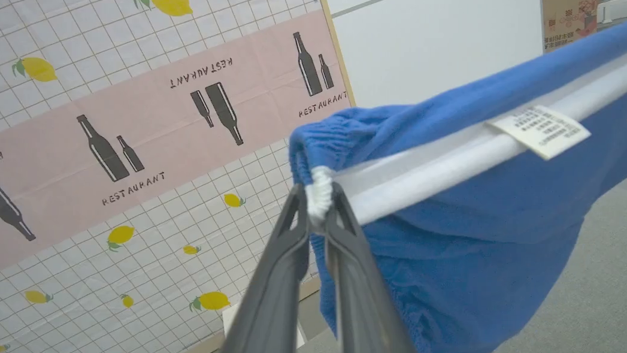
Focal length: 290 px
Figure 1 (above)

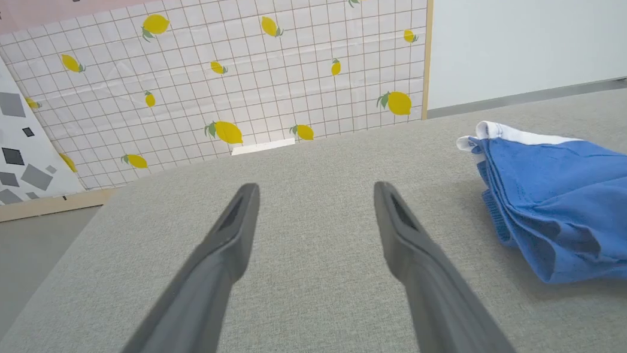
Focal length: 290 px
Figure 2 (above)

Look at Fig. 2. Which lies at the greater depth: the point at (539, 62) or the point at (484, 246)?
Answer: The point at (539, 62).
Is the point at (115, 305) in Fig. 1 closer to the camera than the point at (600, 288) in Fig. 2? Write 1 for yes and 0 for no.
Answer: 0
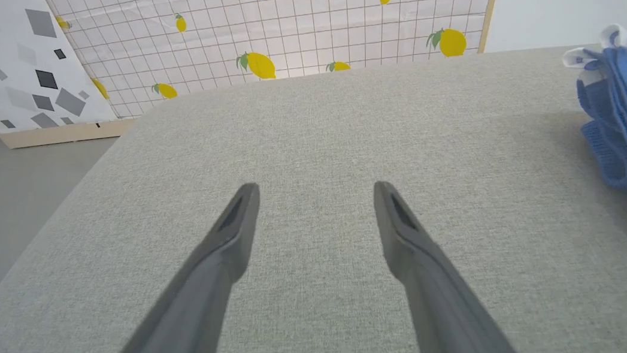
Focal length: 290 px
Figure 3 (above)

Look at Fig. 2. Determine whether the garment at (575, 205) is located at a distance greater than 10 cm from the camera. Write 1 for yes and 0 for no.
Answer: 1
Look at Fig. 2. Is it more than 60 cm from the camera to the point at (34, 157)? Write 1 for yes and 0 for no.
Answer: 1
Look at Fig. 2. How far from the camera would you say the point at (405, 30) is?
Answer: Around 88.0 cm.
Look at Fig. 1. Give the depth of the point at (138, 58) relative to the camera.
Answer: Around 69.3 cm.
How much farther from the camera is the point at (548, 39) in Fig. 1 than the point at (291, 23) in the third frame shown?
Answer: 42.3 cm.
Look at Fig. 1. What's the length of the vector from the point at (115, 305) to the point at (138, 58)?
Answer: Around 71.9 cm.
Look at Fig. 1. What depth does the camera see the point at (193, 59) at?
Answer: Around 73.9 cm.
